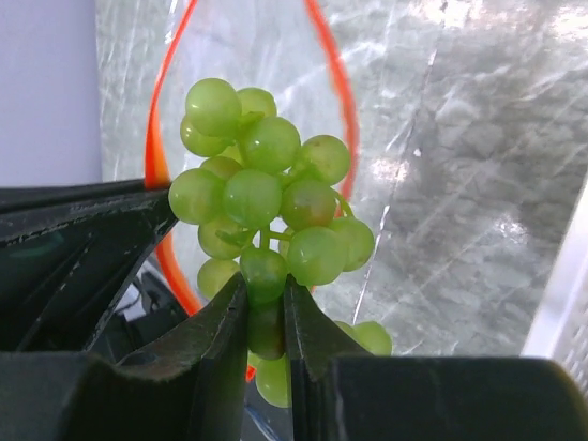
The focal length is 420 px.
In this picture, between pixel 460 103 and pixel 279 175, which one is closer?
pixel 279 175

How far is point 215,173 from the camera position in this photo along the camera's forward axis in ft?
0.458

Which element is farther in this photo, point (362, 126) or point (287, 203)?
point (362, 126)

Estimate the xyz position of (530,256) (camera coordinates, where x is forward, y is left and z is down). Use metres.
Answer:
(0.234, -0.130, 0.020)

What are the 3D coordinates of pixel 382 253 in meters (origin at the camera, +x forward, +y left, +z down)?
(0.304, -0.064, 0.024)

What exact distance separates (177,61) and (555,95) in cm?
36.0

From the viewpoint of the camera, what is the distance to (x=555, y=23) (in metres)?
0.205

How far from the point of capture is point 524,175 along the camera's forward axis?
228 millimetres

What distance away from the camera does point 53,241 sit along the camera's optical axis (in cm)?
14.1

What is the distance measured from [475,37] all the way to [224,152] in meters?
0.169

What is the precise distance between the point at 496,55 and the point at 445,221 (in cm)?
9.8

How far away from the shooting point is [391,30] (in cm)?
26.5

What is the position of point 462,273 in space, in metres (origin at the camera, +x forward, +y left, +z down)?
(0.264, -0.105, 0.033)

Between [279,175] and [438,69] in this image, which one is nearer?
[279,175]

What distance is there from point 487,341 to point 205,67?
0.341 meters

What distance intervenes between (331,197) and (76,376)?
0.109 meters

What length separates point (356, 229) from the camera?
0.144 metres

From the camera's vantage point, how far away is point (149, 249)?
16.9 centimetres

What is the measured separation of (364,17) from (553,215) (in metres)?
0.167

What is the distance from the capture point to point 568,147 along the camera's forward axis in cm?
21.1

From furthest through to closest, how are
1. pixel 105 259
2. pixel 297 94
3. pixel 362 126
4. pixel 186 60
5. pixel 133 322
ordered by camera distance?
pixel 133 322
pixel 186 60
pixel 297 94
pixel 362 126
pixel 105 259

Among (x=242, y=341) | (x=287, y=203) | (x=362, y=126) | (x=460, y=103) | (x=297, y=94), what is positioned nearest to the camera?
(x=242, y=341)

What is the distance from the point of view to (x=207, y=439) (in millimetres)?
64
